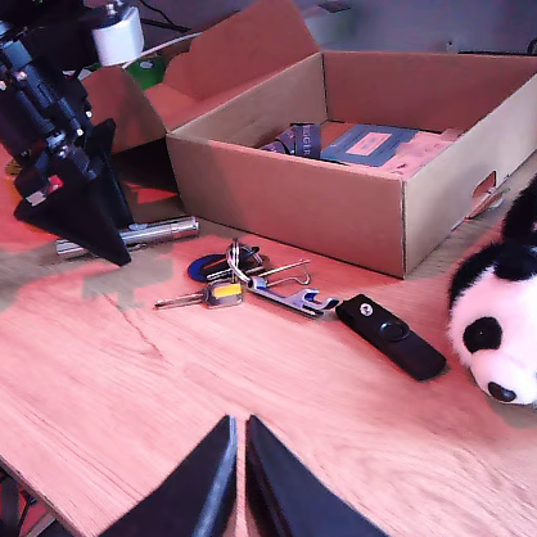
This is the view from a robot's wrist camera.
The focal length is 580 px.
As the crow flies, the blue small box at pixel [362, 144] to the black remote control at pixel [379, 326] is 25.5 centimetres.
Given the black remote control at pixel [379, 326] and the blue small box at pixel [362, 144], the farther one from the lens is the blue small box.
